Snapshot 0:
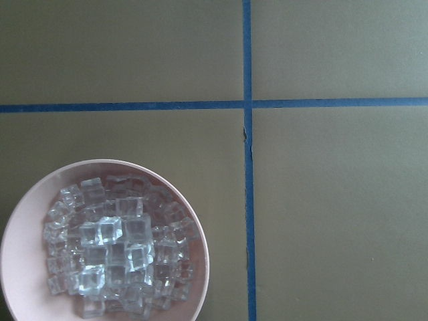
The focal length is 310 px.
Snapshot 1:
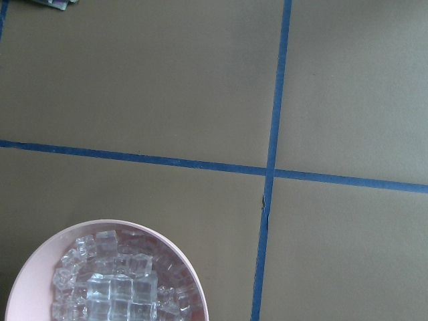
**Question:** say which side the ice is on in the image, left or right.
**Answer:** left

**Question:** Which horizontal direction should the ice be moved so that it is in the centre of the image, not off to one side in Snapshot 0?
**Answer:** right

